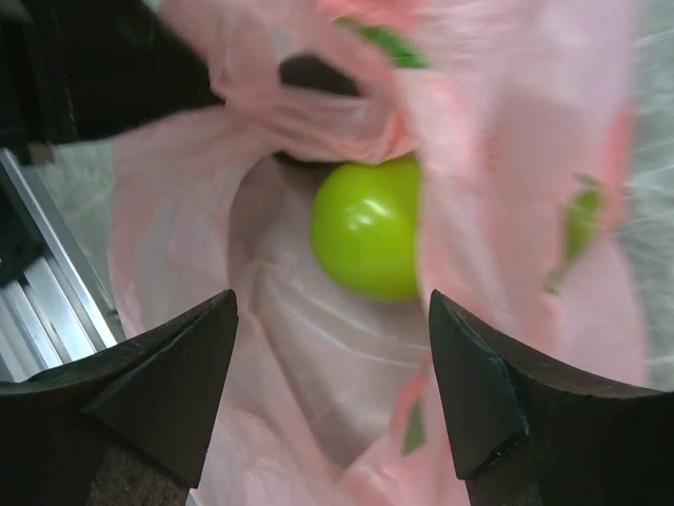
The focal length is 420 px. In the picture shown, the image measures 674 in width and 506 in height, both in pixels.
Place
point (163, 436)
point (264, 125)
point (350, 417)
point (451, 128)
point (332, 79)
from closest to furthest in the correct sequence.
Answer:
point (163, 436)
point (451, 128)
point (332, 79)
point (264, 125)
point (350, 417)

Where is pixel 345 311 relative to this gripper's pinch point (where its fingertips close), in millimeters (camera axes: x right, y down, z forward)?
(6, 20, 119)

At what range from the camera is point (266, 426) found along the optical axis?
0.273 m

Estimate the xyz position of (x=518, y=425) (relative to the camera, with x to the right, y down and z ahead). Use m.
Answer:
(0.030, 0.030, 0.071)

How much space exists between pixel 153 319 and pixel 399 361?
5.89 inches

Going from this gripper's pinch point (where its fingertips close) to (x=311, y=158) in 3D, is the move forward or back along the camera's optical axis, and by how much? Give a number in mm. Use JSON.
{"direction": "forward", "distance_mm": 73}

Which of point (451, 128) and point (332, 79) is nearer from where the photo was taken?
point (451, 128)

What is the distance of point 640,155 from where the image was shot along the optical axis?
241 millimetres

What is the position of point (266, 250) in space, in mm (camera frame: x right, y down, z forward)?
(-53, -1, 282)

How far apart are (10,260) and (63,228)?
48 mm

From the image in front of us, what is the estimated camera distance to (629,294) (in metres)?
0.232

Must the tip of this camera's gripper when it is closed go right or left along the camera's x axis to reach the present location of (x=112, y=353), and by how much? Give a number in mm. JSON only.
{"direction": "left", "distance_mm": 46}

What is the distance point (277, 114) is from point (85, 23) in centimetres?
8.8

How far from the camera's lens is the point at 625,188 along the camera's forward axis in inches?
9.51

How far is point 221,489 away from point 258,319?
117 mm

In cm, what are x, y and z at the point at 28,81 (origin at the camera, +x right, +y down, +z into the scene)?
(-10.2, -5.5, 13.3)

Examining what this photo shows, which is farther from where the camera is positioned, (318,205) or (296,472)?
(296,472)

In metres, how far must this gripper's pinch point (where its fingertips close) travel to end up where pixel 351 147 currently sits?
0.089

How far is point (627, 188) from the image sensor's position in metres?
0.241

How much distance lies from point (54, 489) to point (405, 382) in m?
0.216

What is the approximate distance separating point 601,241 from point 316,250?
0.525 ft

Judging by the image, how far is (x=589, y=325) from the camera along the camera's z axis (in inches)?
8.77

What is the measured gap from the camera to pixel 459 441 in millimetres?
108

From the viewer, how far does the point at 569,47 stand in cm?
23.3

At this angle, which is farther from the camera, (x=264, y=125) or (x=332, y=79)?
(x=264, y=125)

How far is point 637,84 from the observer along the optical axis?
24.4cm

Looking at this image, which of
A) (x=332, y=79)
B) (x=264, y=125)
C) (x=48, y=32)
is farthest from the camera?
(x=264, y=125)
